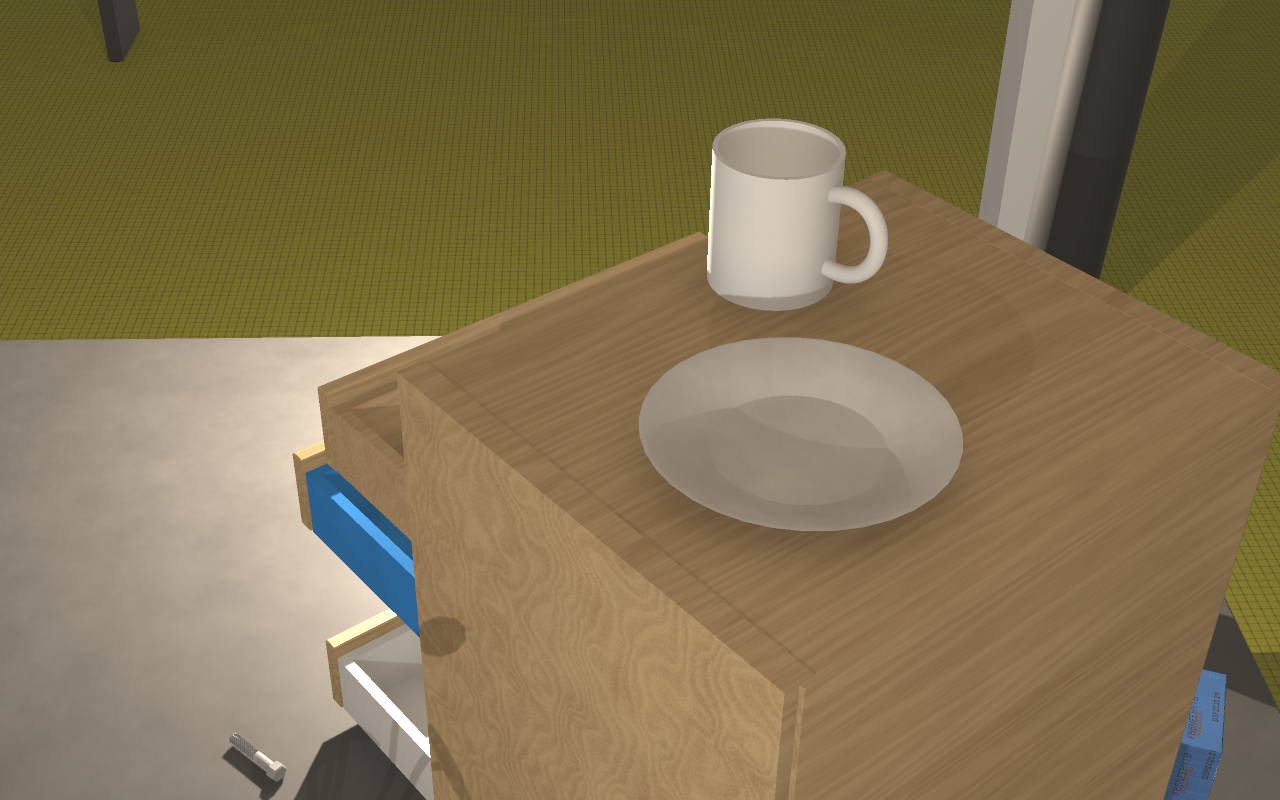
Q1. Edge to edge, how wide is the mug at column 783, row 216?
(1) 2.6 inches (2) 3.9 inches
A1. 2

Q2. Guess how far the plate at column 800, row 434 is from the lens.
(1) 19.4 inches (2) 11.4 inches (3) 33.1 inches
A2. 3

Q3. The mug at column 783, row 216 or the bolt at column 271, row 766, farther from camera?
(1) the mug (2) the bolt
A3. 2

